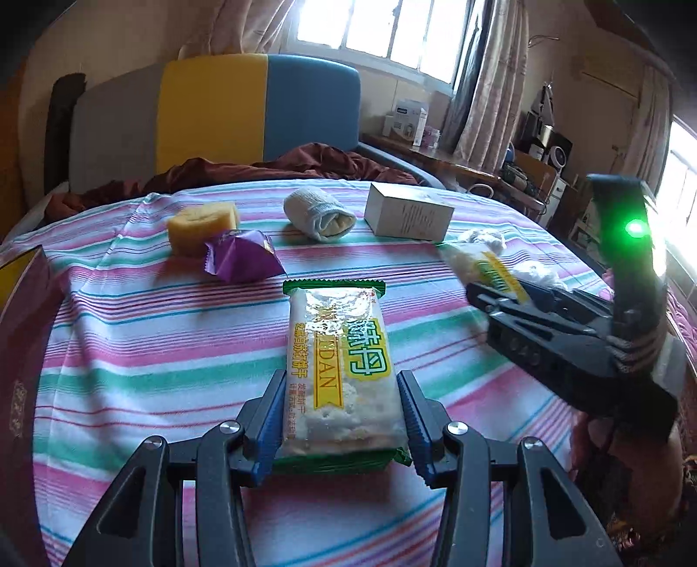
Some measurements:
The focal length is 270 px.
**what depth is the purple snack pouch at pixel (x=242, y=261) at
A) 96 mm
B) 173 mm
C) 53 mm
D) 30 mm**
B

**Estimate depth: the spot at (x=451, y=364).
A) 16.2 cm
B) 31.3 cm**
A

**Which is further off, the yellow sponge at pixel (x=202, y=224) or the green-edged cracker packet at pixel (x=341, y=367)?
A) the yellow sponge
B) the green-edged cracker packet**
A

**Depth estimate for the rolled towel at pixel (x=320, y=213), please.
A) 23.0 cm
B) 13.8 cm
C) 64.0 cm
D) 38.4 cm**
A

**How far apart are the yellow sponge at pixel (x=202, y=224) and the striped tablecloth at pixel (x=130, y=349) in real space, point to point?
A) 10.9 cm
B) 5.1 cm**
A

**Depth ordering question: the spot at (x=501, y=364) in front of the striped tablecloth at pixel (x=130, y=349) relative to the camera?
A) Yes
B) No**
B

